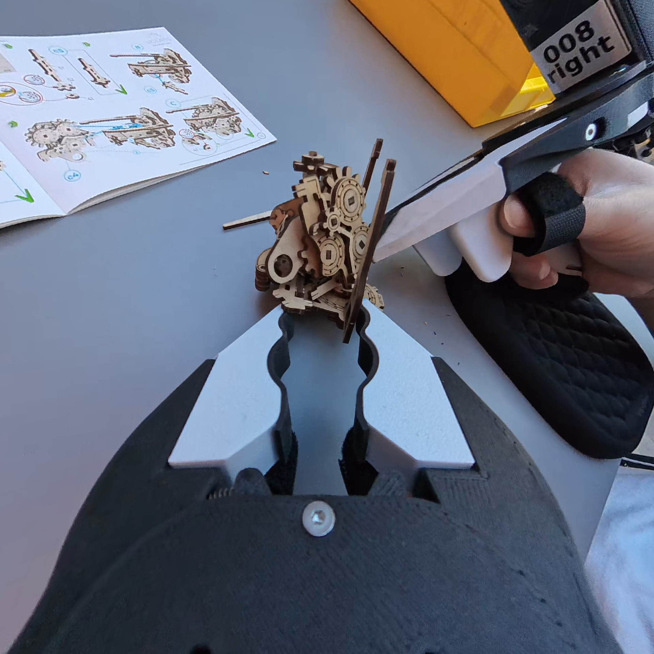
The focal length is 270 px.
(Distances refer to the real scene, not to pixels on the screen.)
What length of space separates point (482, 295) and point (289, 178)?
168 millimetres

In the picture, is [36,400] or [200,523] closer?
[200,523]

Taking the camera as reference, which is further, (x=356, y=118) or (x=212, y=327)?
(x=356, y=118)

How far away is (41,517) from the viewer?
0.344 ft

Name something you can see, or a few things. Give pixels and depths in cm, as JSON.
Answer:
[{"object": "black padded mat", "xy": [566, 371], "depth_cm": 19.0}, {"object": "yellow bin", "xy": [442, 46], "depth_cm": 30.4}, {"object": "open instruction booklet", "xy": [124, 106], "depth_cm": 18.8}, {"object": "wooden gear model", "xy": [318, 230], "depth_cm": 11.9}, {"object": "dark side slat", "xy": [368, 247], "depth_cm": 10.8}, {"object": "grey table", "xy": [106, 318], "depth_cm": 13.7}]

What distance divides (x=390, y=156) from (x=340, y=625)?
0.999ft

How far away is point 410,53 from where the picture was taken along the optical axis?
1.092ft

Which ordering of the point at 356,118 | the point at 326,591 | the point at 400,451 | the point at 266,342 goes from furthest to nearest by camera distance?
the point at 356,118 → the point at 266,342 → the point at 400,451 → the point at 326,591

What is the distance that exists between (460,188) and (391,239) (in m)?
0.04

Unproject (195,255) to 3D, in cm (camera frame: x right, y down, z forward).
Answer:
(-7.9, -4.2, 16.4)

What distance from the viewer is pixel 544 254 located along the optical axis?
175 millimetres

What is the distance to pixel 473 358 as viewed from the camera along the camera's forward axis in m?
0.20

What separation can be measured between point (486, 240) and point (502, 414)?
118mm

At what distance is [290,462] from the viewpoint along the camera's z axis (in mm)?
137

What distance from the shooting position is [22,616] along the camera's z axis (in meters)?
0.10

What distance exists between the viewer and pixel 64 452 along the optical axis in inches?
4.48

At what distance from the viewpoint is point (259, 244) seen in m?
0.18

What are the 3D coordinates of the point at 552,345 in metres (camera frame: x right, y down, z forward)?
(0.162, 0.013, 0.197)
